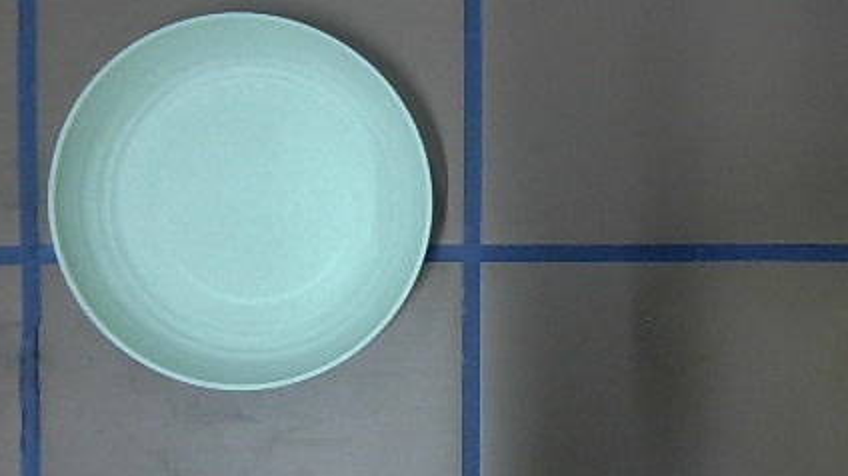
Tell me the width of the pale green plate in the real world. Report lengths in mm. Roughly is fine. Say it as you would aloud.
two hundred millimetres
